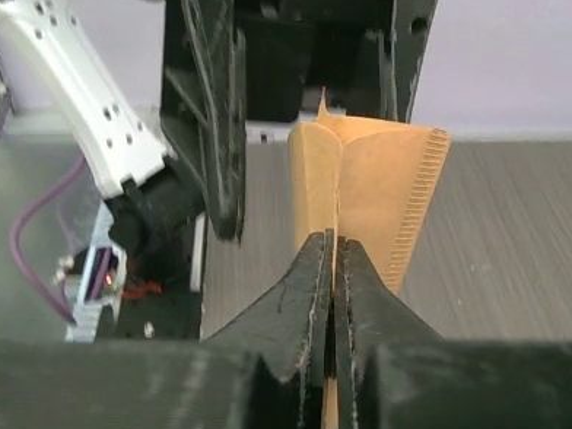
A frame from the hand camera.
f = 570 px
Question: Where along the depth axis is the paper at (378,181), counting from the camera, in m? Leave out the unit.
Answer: 0.151

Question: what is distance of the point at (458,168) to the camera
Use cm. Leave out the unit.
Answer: 79.6

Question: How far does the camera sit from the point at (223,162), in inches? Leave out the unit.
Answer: 7.5

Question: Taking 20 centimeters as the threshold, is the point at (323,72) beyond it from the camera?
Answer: Yes

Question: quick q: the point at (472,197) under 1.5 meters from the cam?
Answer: Yes

